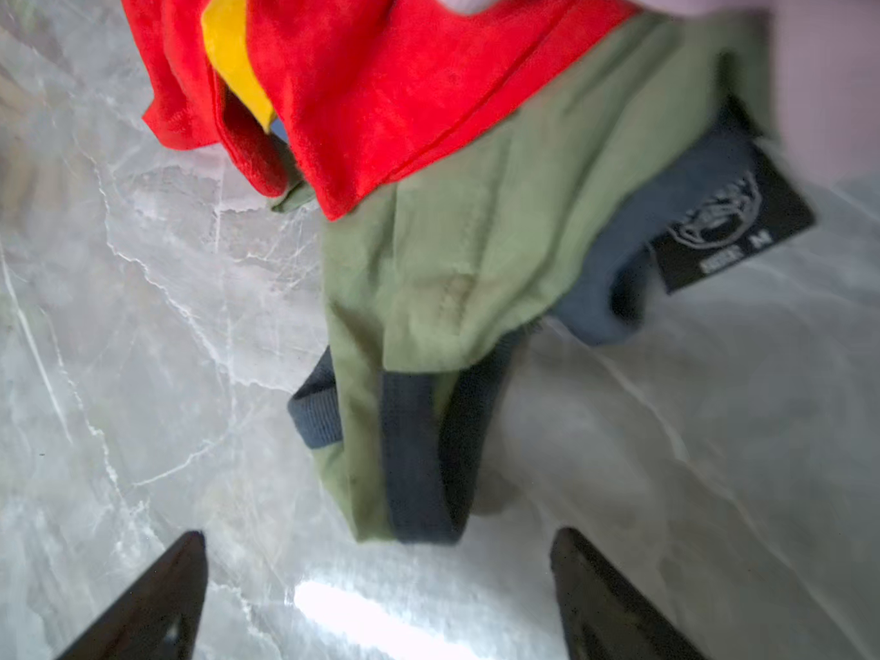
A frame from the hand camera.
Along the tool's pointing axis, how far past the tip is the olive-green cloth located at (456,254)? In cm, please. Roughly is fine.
It's 5 cm.
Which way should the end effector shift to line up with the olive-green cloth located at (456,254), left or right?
Right for the olive-green cloth located at (456,254).
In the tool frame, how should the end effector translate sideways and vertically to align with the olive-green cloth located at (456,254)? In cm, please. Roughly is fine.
The gripper should go 2 cm to the right and 5 cm up.
